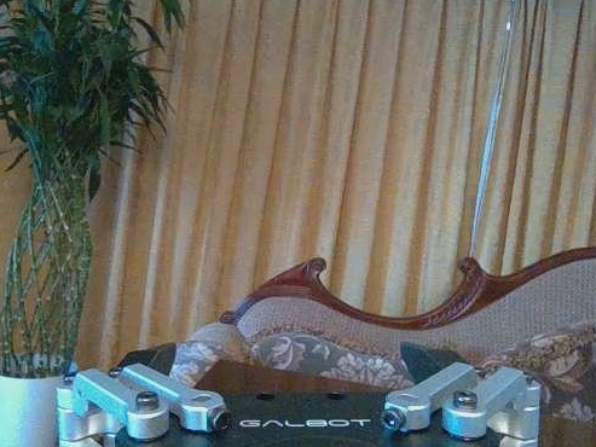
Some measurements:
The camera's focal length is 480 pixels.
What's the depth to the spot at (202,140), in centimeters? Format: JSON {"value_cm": 239.0}
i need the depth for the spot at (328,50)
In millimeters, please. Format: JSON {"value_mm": 2365}
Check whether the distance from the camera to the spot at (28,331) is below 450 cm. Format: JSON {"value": true}
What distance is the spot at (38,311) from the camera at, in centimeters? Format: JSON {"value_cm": 187.1}
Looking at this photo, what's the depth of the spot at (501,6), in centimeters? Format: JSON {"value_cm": 232.1}
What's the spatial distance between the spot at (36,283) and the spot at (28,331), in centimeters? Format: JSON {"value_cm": 19.8}
